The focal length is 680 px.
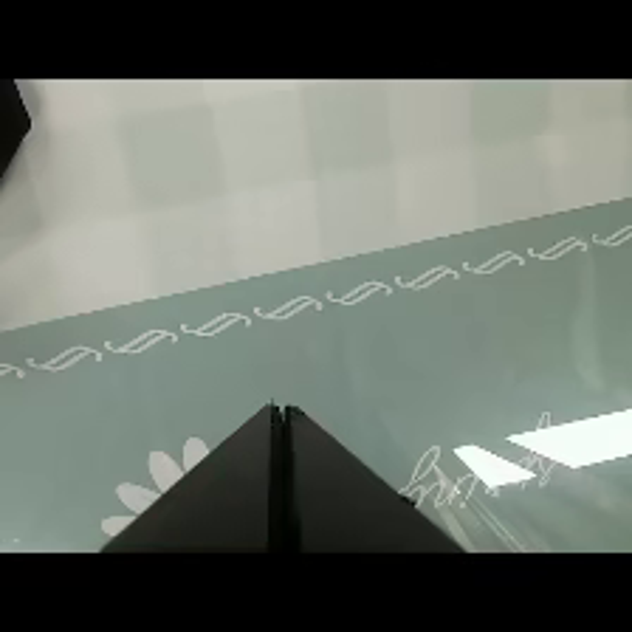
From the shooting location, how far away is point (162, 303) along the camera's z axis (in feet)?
1.027

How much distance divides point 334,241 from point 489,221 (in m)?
0.079

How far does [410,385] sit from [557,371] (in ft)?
0.274

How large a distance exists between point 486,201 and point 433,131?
4.5cm

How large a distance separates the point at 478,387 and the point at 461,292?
5.4 cm

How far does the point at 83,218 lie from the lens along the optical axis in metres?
0.294

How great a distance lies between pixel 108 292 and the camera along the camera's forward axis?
30.6 centimetres

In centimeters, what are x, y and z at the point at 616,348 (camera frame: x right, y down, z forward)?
(17.6, 1.2, 37.0)

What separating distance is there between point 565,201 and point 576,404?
11.3 cm

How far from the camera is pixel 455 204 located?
32.9cm

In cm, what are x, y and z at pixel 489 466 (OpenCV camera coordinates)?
(10.7, 7.7, 37.3)

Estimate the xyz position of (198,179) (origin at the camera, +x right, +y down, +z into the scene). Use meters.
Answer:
(-0.042, -0.065, 0.300)

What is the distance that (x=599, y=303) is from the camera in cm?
36.0

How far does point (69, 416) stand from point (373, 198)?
0.176m

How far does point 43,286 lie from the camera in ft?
0.979

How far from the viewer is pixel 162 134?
0.291 metres

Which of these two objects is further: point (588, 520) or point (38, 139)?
point (588, 520)

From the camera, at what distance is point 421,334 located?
34.4cm

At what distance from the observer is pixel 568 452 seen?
38.2cm
